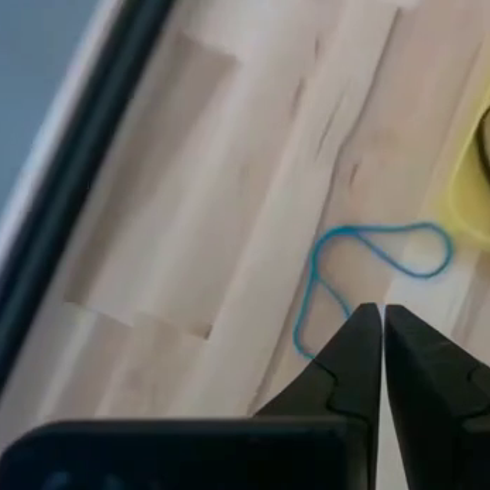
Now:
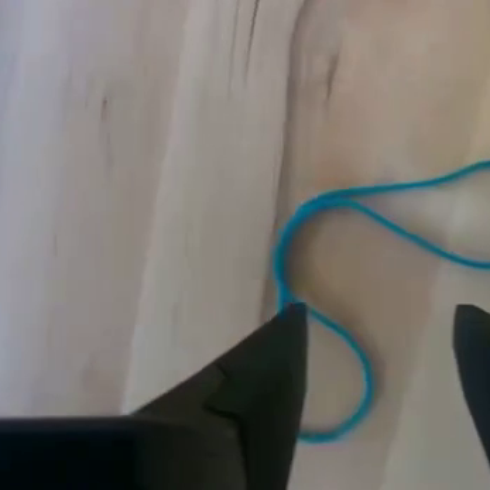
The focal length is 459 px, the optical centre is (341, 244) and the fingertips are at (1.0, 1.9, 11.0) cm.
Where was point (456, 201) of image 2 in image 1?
[407, 241]
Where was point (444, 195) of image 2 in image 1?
[401, 237]
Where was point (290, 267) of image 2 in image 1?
[318, 262]
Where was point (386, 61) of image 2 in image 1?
[381, 169]
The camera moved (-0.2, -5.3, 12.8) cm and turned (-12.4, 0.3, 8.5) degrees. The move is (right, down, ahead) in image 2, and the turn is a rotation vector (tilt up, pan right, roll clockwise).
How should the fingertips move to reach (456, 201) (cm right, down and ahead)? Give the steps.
In image 1: (407, 241)
Lens distortion: small
Without the rotation = (407, 241) rotated by (12.4, -0.3, -8.5) degrees = (398, 130)
Disparity in y = 130 - 201 = -71 px
Pixels from centre = 130 - 244 = -114 px
Depth = (focal length * move down - pixels from centre * move ahead) / disparity = (459 * (-5.3) - (-114) * 12.8) / (-71) = (-2432.7 - (-1459.2)) / (-71) = -973.5 / (-71) = 13.7 cm
Right of the camera = (x - centre x) * depth / focal length = (456 - 341) * 13.7 / 459 = 3.4 cm
Down from the camera = (y - centre y) * depth / focal length = (201 - 244) * 13.7 / 459 = -1.3 cm
Offset = (right, down, depth) - fingertips = (3.4, -1.3, 13.7) - (1.0, 1.9, 11.0) = (2.4, -3.2, 2.7) cm
Would closing now pinch that exact spot? no
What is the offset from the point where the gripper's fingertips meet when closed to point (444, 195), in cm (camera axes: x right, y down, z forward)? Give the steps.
In image 1: (401, 237)
Lens distortion: small
Without the rotation = (401, 237) rotated by (12.4, -0.3, -8.5) degrees = (391, 127)
Disparity in y = 127 - 195 = -68 px
Pixels from centre = 127 - 244 = -117 px
Depth = (focal length * move down - pixels from centre * move ahead) / disparity = (459 * (-5.3) - (-117) * 12.8) / (-68) = (-2432.7 - (-1497.6)) / (-68) = -935.1 / (-68) = 13.8 cm
Right of the camera = (x - centre x) * depth / focal length = (444 - 341) * 13.8 / 459 = 3.1 cm
Down from the camera = (y - centre y) * depth / focal length = (195 - 244) * 13.8 / 459 = -1.5 cm
Offset = (right, down, depth) - fingertips = (3.1, -1.5, 13.8) - (1.0, 1.9, 11.0) = (2.1, -3.4, 2.8) cm
Would closing now pinch that exact spot? no
